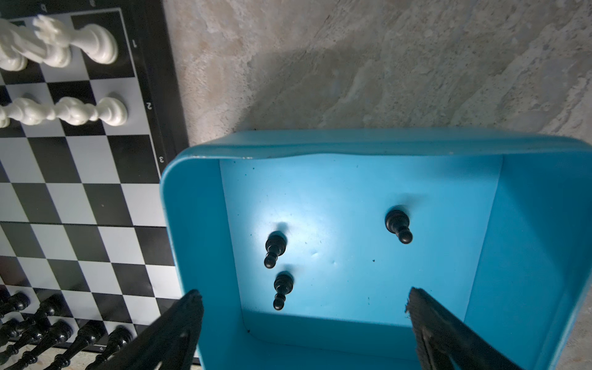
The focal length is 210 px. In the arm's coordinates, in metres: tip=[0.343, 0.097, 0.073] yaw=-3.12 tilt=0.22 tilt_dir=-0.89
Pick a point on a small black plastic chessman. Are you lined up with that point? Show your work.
Small black plastic chessman: pixel (120, 337)
Going straight down, the gripper lands at: (313, 227)
Offset right in the picture ≈ -0.176 m
Offset up in the picture ≈ -0.108 m
Picture right, in the arm's axes = (cos(yaw), sin(yaw)) = (cos(-3.12), sin(-3.12)) = (-1.000, -0.022)
Picture up, in the arm's axes = (-sin(yaw), cos(yaw)) = (0.022, -1.000)
Move = offset right × picture right + offset up × picture up = -0.176 × (-1.000, -0.022) + (-0.108) × (0.022, -1.000) = (0.174, 0.112) m
Goal = tip + move = (0.343, 0.097) + (0.174, 0.112) = (0.517, 0.209) m
Distance to move = √(0.174² + 0.112²) = 0.207 m
Lined up (within 0.02 m)? 0.207 ≥ 0.02, so no
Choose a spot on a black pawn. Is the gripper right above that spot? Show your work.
Black pawn: pixel (397, 220)
Going straight down, the gripper lands at: (313, 227)
Offset right in the picture ≈ 0.056 m
Offset up in the picture ≈ 0.013 m
Picture right, in the arm's axes = (cos(yaw), sin(yaw)) = (cos(-3.12), sin(-3.12)) = (-1.000, -0.022)
Picture up, in the arm's axes = (-sin(yaw), cos(yaw)) = (0.022, -1.000)
Move = offset right × picture right + offset up × picture up = 0.056 × (-1.000, -0.022) + 0.013 × (0.022, -1.000) = (-0.056, -0.014) m
Goal = tip + move = (0.343, 0.097) + (-0.056, -0.014) = (0.287, 0.083) m
Distance to move = √((-0.056)² + (-0.014)²) = 0.058 m
Lined up (within 0.02 m)? 0.058 ≥ 0.02, so no
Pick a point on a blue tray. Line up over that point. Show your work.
Blue tray: pixel (492, 193)
Going straight down, the gripper lands at: (313, 227)
Offset right in the picture ≈ 0.115 m
Offset up in the picture ≈ 0.030 m
Picture right, in the arm's axes = (cos(yaw), sin(yaw)) = (cos(-3.12), sin(-3.12)) = (-1.000, -0.022)
Picture up, in the arm's axes = (-sin(yaw), cos(yaw)) = (0.022, -1.000)
Move = offset right × picture right + offset up × picture up = 0.115 × (-1.000, -0.022) + 0.030 × (0.022, -1.000) = (-0.114, -0.033) m
Goal = tip + move = (0.343, 0.097) + (-0.114, -0.033) = (0.229, 0.064) m
Distance to move = √((-0.114)² + (-0.033)²) = 0.119 m
Lined up before the move (within 0.02 m)? 0.119 ≥ 0.02, so no
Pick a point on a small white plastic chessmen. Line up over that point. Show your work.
Small white plastic chessmen: pixel (85, 111)
Going straight down, the gripper lands at: (313, 227)
Offset right in the picture ≈ -0.120 m
Offset up in the picture ≈ 0.078 m
Picture right, in the arm's axes = (cos(yaw), sin(yaw)) = (cos(-3.12), sin(-3.12)) = (-1.000, -0.022)
Picture up, in the arm's axes = (-sin(yaw), cos(yaw)) = (0.022, -1.000)
Move = offset right × picture right + offset up × picture up = -0.120 × (-1.000, -0.022) + 0.078 × (0.022, -1.000) = (0.122, -0.075) m
Goal = tip + move = (0.343, 0.097) + (0.122, -0.075) = (0.465, 0.022) m
Distance to move = √(0.122² + (-0.075)²) = 0.143 m
Lined up before the move (within 0.02 m)? 0.143 ≥ 0.02, so no
